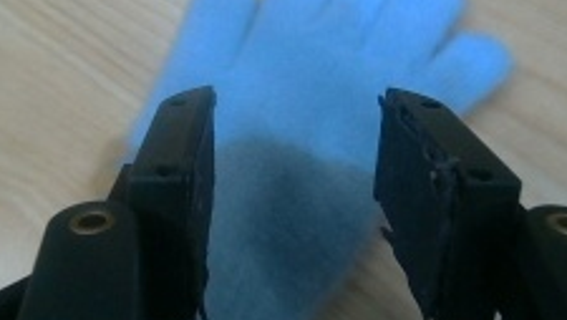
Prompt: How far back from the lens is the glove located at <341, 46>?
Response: Around 0.151m

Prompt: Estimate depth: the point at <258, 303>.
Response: Around 0.115m

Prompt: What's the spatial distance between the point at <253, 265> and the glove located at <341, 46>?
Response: Around 0.067m

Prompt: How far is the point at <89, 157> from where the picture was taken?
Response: Around 0.150m

